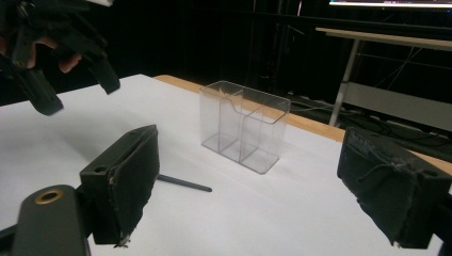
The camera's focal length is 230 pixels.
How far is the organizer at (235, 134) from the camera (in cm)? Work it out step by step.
True size: about 11.4 cm
Edge pixels: (229, 158), (250, 89)
Apparent size = sqrt((250 - 229)^2 + (158 - 89)^2) = 72 px
Distance from the camera = focal length * true size / apparent size = 230 * 11.4 / 72 = 36.4 cm
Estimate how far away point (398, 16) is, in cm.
141.5
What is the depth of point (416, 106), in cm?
134.6
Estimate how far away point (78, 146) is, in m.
0.380
